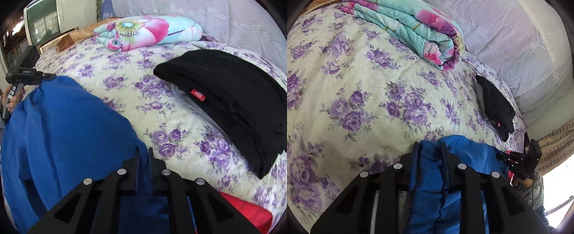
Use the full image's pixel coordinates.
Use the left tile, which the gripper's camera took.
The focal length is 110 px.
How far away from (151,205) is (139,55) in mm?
342

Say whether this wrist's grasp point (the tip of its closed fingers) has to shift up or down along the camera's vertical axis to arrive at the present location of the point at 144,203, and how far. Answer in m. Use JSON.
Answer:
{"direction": "down", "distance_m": 0.050}

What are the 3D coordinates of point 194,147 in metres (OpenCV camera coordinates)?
(0.067, 0.034, 0.134)

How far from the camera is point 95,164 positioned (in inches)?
4.52

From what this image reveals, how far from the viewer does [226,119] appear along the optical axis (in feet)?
0.394

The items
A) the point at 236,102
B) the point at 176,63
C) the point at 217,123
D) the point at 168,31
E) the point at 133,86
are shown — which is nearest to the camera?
the point at 236,102

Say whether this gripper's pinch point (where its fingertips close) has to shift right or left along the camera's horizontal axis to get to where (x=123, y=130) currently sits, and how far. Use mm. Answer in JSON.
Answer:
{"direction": "left", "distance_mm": 28}

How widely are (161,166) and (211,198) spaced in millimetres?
50

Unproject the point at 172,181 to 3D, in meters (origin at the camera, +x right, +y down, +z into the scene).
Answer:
(0.019, 0.040, 0.065)

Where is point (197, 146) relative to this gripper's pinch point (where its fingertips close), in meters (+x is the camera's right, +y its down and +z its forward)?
(0.072, -0.004, 0.006)

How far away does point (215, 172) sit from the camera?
4.46 inches

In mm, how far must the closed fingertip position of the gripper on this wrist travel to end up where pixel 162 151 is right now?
23

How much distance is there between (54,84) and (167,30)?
387mm

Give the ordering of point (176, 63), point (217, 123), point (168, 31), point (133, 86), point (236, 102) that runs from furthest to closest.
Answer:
point (168, 31) → point (133, 86) → point (176, 63) → point (217, 123) → point (236, 102)

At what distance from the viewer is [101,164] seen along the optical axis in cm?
11.5

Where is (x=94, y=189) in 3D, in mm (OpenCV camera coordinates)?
(-35, 46, 61)

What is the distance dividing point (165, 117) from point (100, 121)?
9.6cm

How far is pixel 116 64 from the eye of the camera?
0.253 meters

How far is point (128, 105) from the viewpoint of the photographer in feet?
0.588

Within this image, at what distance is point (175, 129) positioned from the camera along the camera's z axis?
0.153 m

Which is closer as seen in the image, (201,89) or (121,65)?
(201,89)

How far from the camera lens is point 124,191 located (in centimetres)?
6.3

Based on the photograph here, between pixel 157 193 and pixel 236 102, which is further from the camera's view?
pixel 236 102

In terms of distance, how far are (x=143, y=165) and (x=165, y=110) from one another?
9.4 cm

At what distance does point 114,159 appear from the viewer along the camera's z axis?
0.120m

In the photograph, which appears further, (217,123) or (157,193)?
(217,123)

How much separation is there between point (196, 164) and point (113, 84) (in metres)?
0.203
